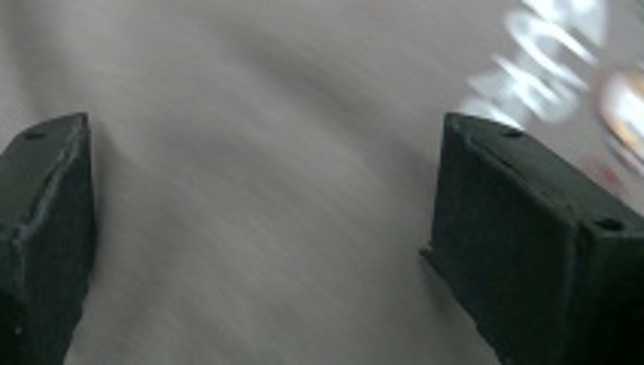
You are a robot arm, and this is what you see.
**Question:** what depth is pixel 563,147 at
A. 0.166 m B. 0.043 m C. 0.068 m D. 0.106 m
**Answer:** D. 0.106 m

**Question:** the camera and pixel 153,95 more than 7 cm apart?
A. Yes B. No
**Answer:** A. Yes

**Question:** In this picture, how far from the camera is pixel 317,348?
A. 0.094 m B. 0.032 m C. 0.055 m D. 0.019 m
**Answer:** A. 0.094 m

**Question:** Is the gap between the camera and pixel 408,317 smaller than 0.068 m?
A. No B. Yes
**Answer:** A. No

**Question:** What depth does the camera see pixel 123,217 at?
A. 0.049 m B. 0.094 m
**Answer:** B. 0.094 m

